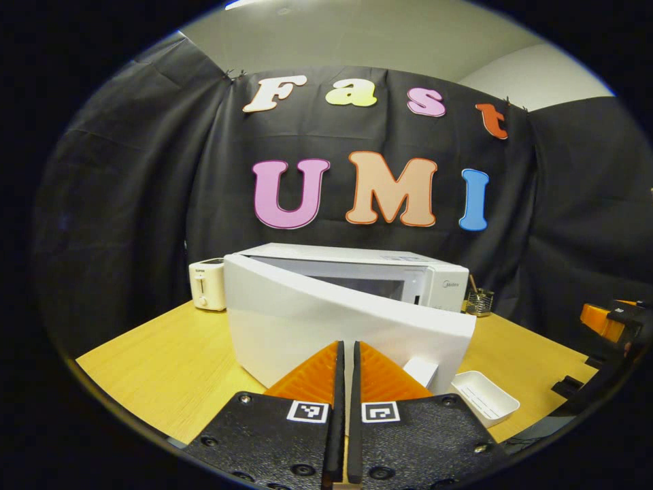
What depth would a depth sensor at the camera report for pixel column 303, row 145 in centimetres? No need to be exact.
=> Depth: 75 centimeters.
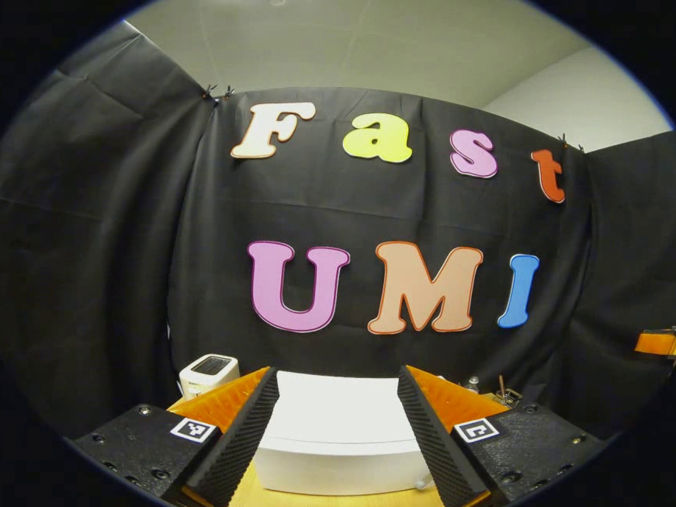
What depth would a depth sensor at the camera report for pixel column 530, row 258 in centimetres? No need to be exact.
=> Depth: 66 centimeters.
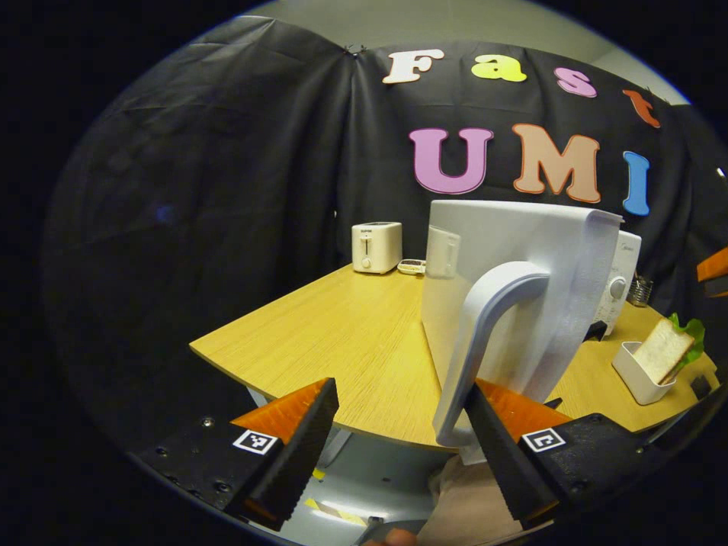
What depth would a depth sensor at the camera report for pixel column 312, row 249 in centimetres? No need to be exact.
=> Depth: 89 centimeters.
